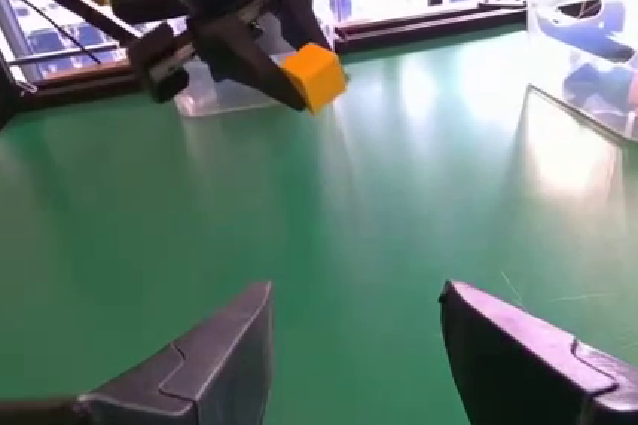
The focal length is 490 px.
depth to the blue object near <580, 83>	45cm
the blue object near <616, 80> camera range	40cm
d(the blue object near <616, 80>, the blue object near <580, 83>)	5cm
